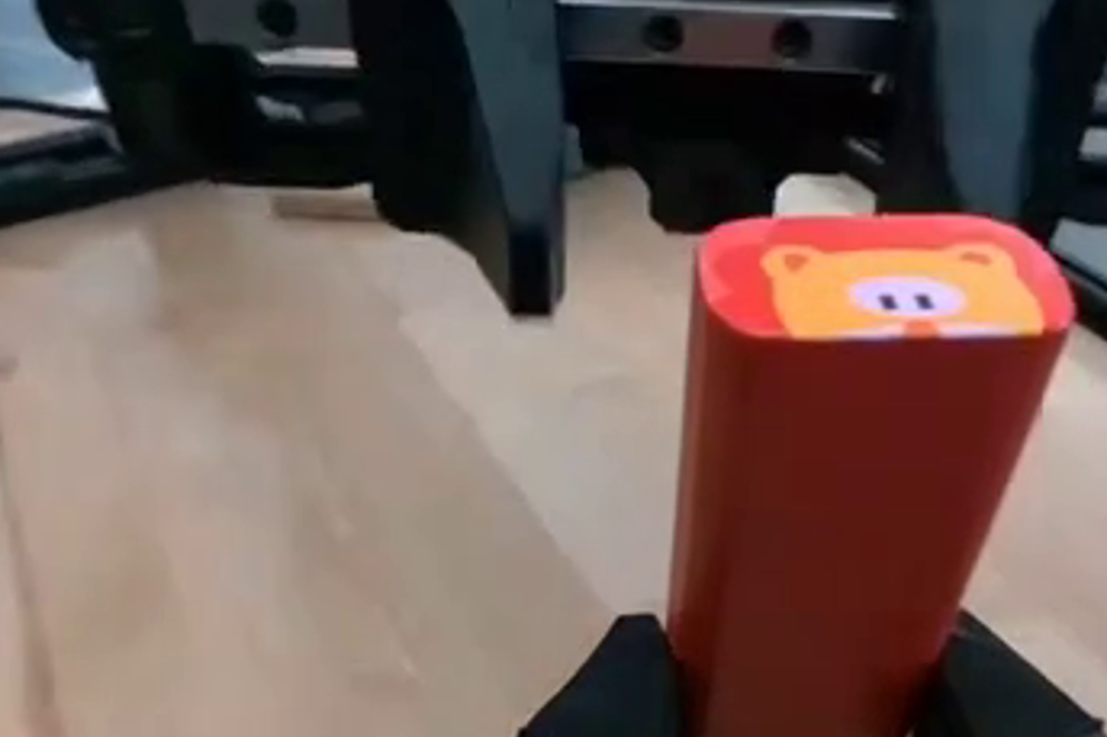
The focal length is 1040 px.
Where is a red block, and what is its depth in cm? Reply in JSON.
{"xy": [883, 323], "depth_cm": 6.8}
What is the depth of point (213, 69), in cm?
16.4
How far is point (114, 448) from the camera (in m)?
0.463
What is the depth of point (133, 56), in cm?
15.7
